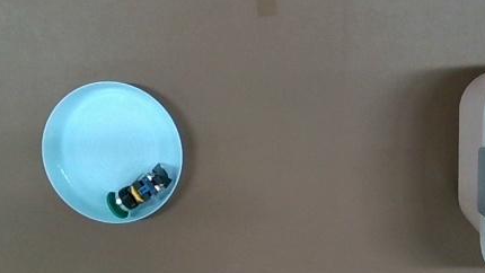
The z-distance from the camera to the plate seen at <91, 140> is 0.57 metres.
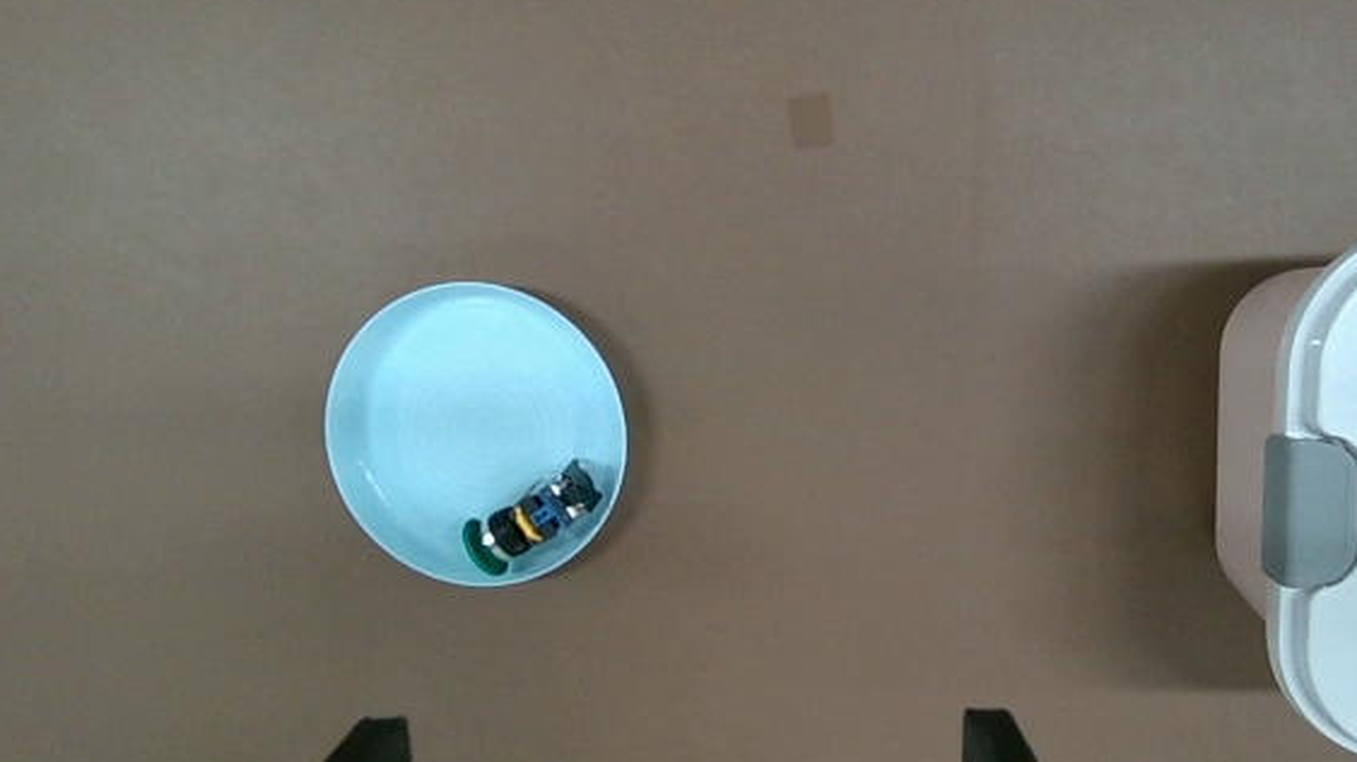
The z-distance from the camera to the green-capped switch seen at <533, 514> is 0.54 metres.
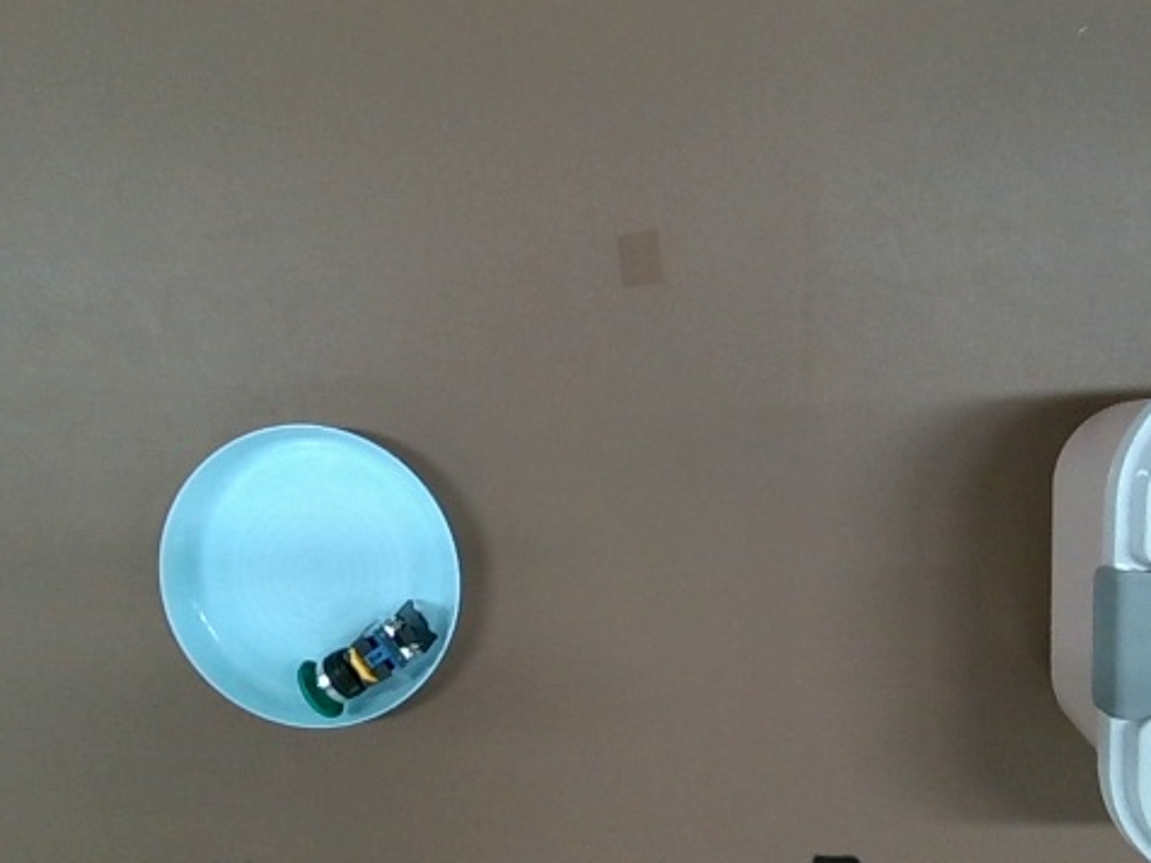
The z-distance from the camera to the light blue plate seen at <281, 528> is 0.57 metres.
